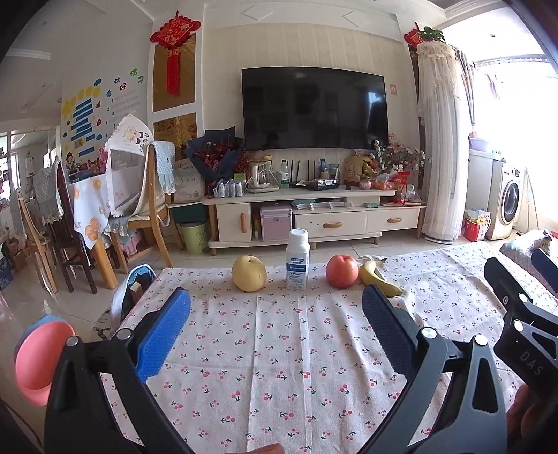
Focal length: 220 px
<question>Where along the depth axis is pixel (268,176), counting from the camera? Roughly is fine.</question>
<answer>I'd say 1552 millimeters.</answer>
<question>What is the depth value of pixel (392,385)? Roughly is fine.</question>
<answer>About 216 millimeters from the camera.</answer>
<question>Let me know the depth of pixel (152,361). Roughly is fine.</question>
<answer>Maybe 62 millimeters.</answer>
<question>camera to pixel (332,253) distance pls
Roughly is fine.</question>
<answer>Close to 1524 millimeters.</answer>
<question>So how far away from us is pixel (308,329) in this picture? Roughly is fine.</question>
<answer>Pixel (308,329) sits about 358 millimeters away.</answer>
<question>Depth estimate for pixel (380,324), please. Roughly is fine.</question>
<answer>That's 86 millimeters.</answer>
<question>Give me the depth of pixel (118,254). Roughly is fine.</question>
<answer>Depth: 1288 millimeters.</answer>
